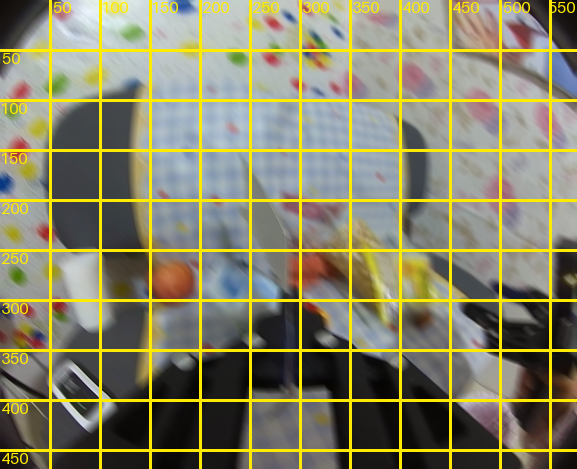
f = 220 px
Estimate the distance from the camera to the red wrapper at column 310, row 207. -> 32 centimeters
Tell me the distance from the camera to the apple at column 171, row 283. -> 29 centimeters
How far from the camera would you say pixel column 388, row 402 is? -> 5 centimeters
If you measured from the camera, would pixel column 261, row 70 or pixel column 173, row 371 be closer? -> pixel column 173, row 371
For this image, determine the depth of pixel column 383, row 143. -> 45 centimeters
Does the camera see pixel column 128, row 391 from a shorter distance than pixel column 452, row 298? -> yes
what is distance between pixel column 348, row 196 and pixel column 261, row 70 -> 41 centimeters
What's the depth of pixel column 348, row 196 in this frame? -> 44 centimeters
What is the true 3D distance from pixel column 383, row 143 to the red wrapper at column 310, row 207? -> 29 centimeters
